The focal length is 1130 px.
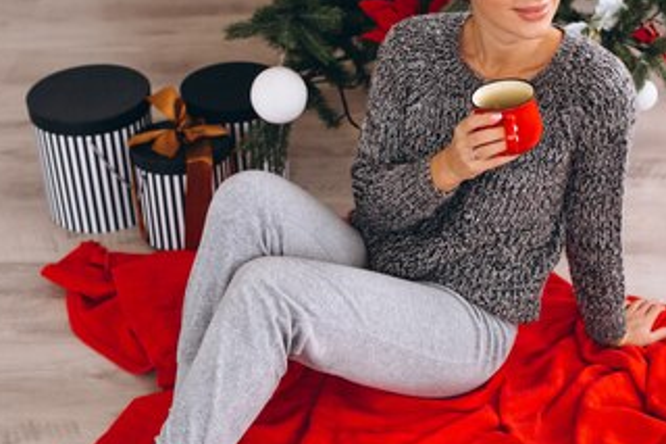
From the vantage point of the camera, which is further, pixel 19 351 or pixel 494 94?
pixel 19 351

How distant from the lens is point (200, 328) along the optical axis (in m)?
1.51

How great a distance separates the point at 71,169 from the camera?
2037 mm

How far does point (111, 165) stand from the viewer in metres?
2.04

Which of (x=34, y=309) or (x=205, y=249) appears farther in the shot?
(x=34, y=309)

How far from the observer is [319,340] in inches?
55.6

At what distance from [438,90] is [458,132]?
171 mm

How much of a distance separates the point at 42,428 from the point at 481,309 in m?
0.68

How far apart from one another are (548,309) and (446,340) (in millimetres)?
393

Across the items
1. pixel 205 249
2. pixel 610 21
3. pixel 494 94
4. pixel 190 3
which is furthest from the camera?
pixel 190 3

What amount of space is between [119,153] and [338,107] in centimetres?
59

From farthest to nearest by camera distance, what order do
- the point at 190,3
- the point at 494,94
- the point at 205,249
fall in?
the point at 190,3 → the point at 205,249 → the point at 494,94

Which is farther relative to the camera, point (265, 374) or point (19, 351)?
point (19, 351)

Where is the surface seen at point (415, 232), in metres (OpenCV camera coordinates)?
(0.11, 0.01, 1.55)

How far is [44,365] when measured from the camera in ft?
5.94

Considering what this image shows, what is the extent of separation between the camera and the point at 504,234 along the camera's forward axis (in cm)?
150

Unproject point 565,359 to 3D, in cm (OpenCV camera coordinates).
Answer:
(35, 21, 171)

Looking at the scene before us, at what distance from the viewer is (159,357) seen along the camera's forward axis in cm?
176

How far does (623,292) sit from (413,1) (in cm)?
58

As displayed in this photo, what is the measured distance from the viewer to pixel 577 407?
1626 millimetres

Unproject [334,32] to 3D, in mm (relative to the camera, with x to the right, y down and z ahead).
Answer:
(2, -321, 1936)

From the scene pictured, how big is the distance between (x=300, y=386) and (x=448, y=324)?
32 centimetres

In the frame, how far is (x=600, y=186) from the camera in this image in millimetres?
1447
